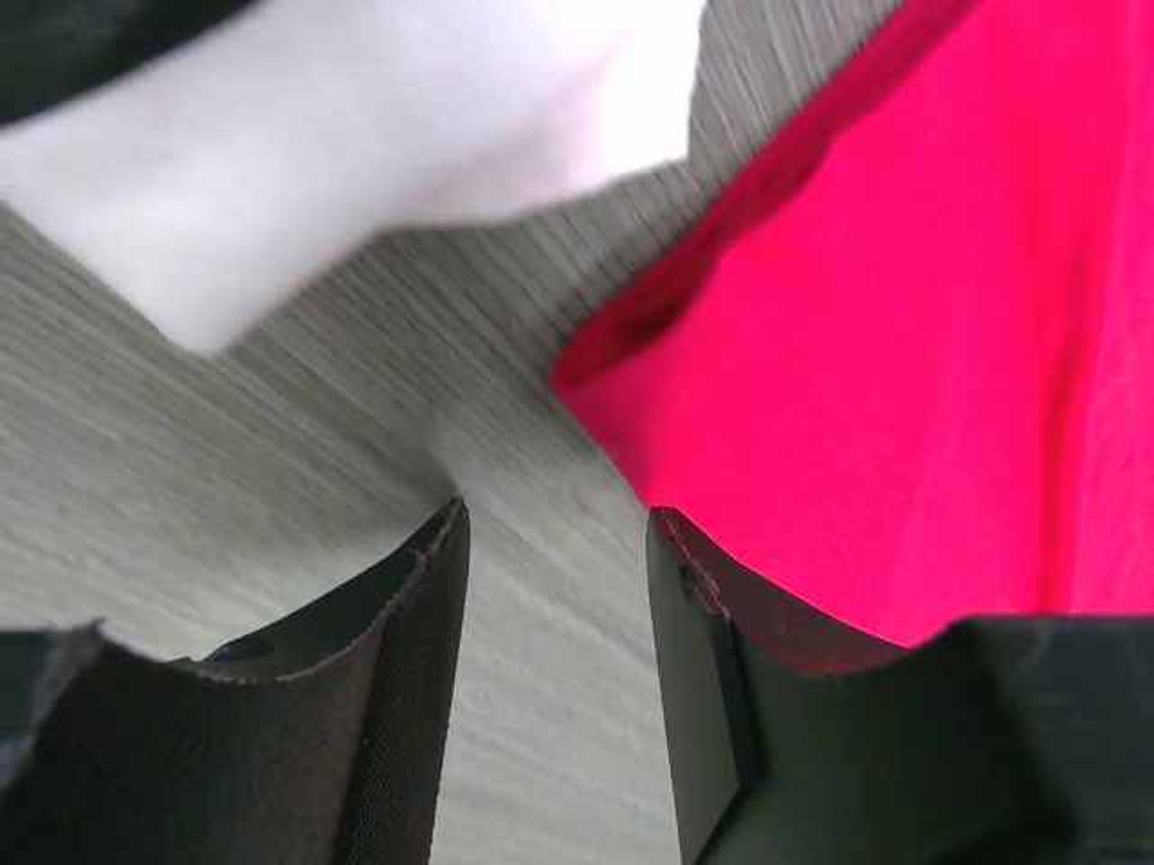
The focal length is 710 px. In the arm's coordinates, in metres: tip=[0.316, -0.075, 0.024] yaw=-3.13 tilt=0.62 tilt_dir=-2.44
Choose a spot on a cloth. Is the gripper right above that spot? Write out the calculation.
Cloth: at (879, 377)
Spot straight below the gripper: (535, 493)
Gap right in the picture ≈ 0.102 m
Gap up in the picture ≈ 0.010 m
Picture right, in the arm's axes = (cos(yaw), sin(yaw)) = (cos(-3.13), sin(-3.13)) = (-1.000, -0.012)
Picture up, in the arm's axes = (-sin(yaw), cos(yaw)) = (0.012, -1.000)
Move = gap right × picture right + gap up × picture up = 0.102 × (-1.000, -0.012) + 0.010 × (0.012, -1.000) = (-0.102, -0.011) m
New position = tip + move = (0.316, -0.075) + (-0.102, -0.011) = (0.214, -0.086) m
Distance to move = √((-0.102)² + (-0.011)²) = 0.103 m
Lined up (within 0.02 m)? 0.103 ≥ 0.02, so no
